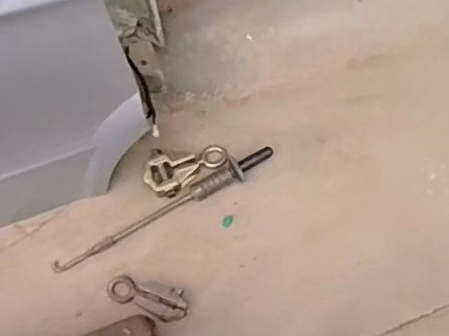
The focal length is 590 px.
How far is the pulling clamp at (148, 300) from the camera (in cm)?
137.2
